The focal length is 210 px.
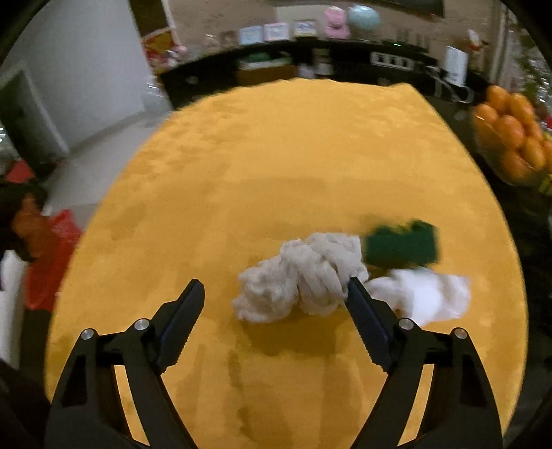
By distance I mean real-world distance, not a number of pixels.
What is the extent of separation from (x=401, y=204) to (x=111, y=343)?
22.5 centimetres

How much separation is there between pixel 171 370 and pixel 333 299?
0.13 m

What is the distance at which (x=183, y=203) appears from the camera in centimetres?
21.3

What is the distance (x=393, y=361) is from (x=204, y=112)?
44.8cm

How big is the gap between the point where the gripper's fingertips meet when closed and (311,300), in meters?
0.03

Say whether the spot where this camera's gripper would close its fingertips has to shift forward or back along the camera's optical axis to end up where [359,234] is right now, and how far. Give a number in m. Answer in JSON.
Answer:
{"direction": "forward", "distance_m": 0.032}

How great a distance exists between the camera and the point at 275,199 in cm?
19.7

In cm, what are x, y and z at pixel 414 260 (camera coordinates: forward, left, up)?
(11.1, -8.7, -2.1)

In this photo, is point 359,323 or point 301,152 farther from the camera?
point 301,152

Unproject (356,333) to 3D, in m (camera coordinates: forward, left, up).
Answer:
(0.119, -0.054, -0.069)

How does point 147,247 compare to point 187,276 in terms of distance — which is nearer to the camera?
point 187,276

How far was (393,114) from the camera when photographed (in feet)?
0.91

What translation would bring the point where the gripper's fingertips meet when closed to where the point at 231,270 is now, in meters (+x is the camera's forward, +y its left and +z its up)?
(0.031, 0.035, 0.003)

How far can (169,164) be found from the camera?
0.881ft

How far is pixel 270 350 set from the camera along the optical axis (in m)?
0.12

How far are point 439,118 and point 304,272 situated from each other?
38.4cm

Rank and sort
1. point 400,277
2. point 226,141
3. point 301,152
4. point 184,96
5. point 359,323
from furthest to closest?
point 184,96
point 226,141
point 301,152
point 400,277
point 359,323

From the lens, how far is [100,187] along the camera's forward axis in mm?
1072

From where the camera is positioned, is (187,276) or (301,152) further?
(301,152)

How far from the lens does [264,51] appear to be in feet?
2.90

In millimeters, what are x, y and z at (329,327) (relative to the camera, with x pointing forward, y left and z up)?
(125, -36, -65)

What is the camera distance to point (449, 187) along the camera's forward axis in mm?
173

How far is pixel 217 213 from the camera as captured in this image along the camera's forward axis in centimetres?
19.7

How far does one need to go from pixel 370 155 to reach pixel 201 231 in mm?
199

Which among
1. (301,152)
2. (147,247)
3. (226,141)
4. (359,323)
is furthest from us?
(226,141)

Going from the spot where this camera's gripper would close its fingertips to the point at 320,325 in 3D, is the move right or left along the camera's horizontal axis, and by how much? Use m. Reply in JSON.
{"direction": "right", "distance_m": 0.029}

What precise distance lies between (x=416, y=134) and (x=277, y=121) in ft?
0.69
